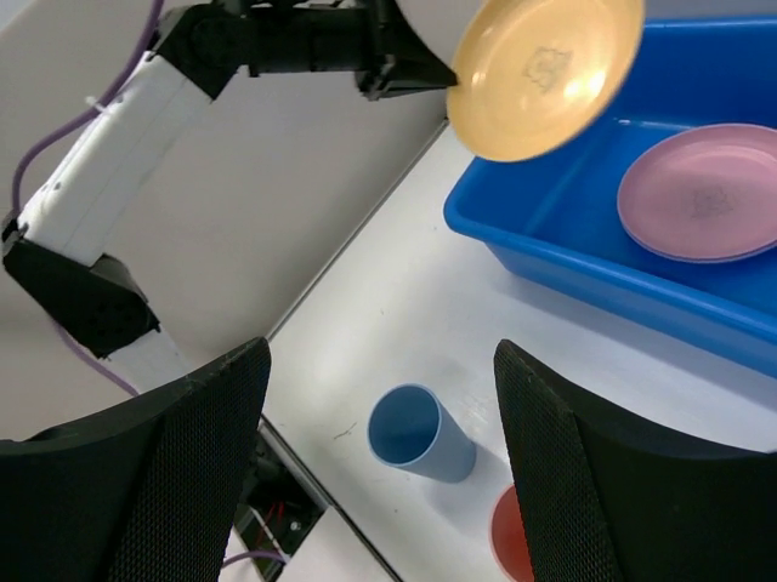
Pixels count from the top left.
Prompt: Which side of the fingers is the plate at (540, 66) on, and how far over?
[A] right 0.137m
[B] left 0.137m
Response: [A] right 0.137m

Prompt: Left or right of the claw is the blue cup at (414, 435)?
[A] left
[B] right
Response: [B] right

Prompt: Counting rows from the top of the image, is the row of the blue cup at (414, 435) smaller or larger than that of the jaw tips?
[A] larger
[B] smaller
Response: [A] larger

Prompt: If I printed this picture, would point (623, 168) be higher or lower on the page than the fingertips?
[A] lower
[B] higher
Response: [B] higher

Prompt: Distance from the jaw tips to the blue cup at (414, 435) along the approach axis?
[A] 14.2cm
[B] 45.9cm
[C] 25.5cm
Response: [A] 14.2cm

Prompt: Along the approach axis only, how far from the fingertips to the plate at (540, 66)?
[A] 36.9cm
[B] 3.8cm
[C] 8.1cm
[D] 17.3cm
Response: [A] 36.9cm

